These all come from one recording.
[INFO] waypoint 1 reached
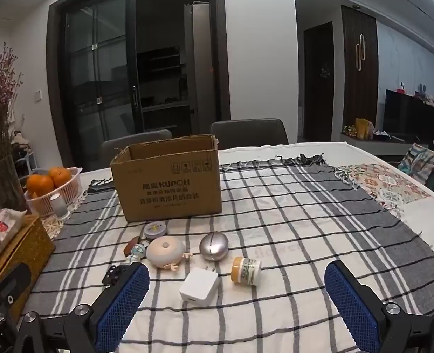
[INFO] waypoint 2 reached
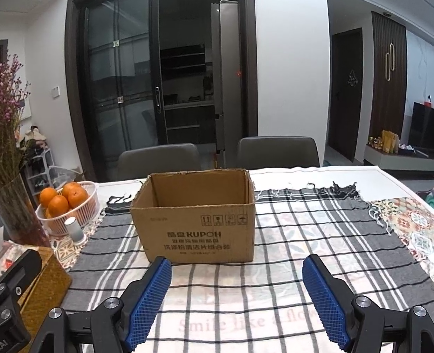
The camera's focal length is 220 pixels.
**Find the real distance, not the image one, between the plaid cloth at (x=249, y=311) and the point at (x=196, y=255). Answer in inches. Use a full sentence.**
Taking depth into account, the plaid cloth at (x=249, y=311) and the point at (x=196, y=255) are 6.2 in apart.

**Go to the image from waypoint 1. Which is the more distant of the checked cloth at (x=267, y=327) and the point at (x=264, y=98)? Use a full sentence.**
Ranking the checked cloth at (x=267, y=327) and the point at (x=264, y=98) by depth, the farther comes out as the point at (x=264, y=98).

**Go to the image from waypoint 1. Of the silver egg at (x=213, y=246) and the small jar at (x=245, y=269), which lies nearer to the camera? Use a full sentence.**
In the depth comparison of the silver egg at (x=213, y=246) and the small jar at (x=245, y=269), the closer one is the small jar.

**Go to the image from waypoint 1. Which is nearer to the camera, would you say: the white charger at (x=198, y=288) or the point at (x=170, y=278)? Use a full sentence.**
Between the white charger at (x=198, y=288) and the point at (x=170, y=278), the one closer to the camera is the white charger at (x=198, y=288).

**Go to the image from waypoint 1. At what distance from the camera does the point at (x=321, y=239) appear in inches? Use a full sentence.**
The camera is separated from the point at (x=321, y=239) by 14.5 in.

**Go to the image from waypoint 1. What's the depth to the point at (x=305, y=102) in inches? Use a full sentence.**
The point at (x=305, y=102) lies at roughly 141.5 in from the camera.

